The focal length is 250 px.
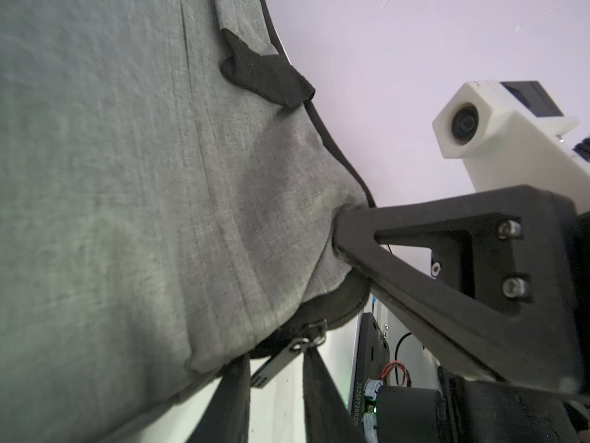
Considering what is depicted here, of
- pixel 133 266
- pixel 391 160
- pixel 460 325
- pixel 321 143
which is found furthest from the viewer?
pixel 391 160

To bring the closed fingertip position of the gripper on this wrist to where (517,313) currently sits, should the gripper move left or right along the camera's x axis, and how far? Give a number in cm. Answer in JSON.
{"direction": "right", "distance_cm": 7.5}

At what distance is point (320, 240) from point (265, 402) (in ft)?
0.359

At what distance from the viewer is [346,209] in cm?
10.8

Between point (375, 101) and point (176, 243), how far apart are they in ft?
1.261

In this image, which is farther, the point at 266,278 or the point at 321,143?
the point at 321,143

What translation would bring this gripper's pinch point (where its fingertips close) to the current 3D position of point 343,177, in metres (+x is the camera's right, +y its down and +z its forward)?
(0.026, -0.068, 0.016)

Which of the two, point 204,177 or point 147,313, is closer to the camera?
point 147,313

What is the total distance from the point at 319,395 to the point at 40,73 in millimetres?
108

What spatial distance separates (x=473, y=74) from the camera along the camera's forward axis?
1.093 ft

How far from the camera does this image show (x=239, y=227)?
9.6 cm

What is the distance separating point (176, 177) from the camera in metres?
0.085

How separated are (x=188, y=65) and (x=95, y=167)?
0.078m

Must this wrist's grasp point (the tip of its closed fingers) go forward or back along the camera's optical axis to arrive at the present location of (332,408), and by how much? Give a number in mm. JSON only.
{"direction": "back", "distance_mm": 30}

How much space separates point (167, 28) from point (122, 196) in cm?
8.4

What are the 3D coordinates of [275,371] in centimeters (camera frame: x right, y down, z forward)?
(-0.8, 5.2, 9.3)

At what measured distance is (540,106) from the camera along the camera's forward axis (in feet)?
0.450

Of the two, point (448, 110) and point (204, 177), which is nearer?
point (204, 177)

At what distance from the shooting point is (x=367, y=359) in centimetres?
26.3

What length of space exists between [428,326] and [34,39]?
0.148 meters

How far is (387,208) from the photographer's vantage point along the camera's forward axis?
10.3 centimetres

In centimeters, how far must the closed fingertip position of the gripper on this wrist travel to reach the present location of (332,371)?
14.8

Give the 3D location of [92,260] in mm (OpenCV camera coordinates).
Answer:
(-48, 9, 56)

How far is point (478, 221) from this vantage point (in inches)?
3.87

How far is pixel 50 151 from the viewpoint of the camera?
0.054 m

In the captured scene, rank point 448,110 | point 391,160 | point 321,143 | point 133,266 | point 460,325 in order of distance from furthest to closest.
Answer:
point 391,160 → point 448,110 → point 321,143 → point 460,325 → point 133,266

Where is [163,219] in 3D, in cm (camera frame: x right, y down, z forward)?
(-4.1, -0.1, 7.5)
